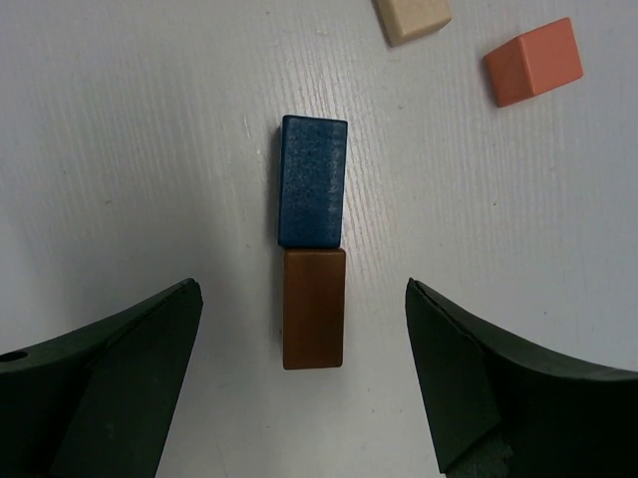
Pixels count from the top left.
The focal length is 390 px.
(1) With the pale tan block near 411,20 as the reference, is the blue block near 313,143 to its left or right in the image?
Solution: left
(2) Compared with 0.7 inches, is the blue block near 313,143 wider?
Solution: yep
(3) Picture-wise, does getting the blue block near 313,143 to the pale tan block near 411,20 require moving it down or up?
Solution: up
